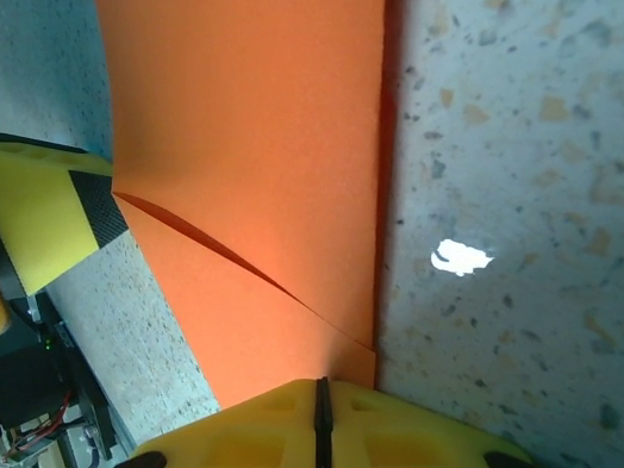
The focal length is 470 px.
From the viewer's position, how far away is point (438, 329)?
0.07m

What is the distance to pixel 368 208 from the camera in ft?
0.24

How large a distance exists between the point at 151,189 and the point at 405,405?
92 millimetres

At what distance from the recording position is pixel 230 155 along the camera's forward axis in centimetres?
9.8

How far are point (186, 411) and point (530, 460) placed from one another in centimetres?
15.9

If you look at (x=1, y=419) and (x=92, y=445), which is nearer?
(x=1, y=419)

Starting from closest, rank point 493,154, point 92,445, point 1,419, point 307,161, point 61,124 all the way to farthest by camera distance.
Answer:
1. point 493,154
2. point 307,161
3. point 61,124
4. point 1,419
5. point 92,445

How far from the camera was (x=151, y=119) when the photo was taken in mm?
122

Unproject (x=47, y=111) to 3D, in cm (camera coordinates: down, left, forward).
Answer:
(-6.5, 14.1, 24.7)

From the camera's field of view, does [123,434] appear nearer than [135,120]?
No

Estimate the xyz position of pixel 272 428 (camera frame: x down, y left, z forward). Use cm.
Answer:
(2.9, 0.6, 7.1)

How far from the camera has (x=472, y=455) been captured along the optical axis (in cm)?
6.2

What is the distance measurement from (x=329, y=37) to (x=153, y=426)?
242 mm

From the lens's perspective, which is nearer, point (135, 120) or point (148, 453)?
point (148, 453)

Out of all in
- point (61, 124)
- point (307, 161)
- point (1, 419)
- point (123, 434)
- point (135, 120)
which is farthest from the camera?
point (1, 419)

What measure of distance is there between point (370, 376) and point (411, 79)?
0.05 m

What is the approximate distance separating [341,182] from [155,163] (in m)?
0.07

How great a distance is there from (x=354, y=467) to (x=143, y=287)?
0.496ft

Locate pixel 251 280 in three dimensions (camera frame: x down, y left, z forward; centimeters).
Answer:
(1.1, 1.4, 10.7)

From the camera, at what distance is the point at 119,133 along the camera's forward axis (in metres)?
0.14

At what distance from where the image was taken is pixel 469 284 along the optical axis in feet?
0.21

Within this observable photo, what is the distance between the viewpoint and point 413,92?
62 mm

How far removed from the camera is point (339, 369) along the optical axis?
91mm
